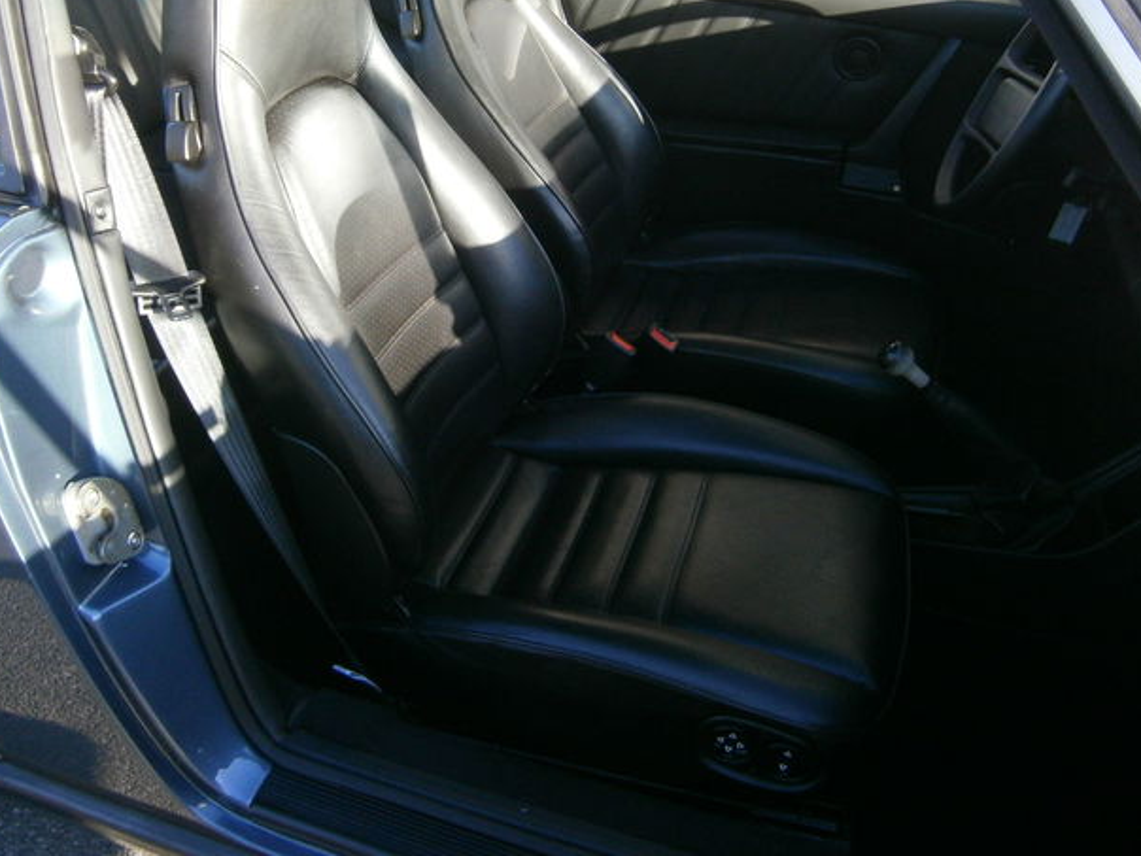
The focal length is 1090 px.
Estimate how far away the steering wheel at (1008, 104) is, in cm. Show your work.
Edges: (1049, 49), (940, 207)
Actual span ≈ 31.2 cm
Span in the image = √((1049 − 940)² + (207 − 49)²) = 192 px
Depth = focal length × actual span / span in the image = 1090 × 31.2 / 192 = 177.1 cm
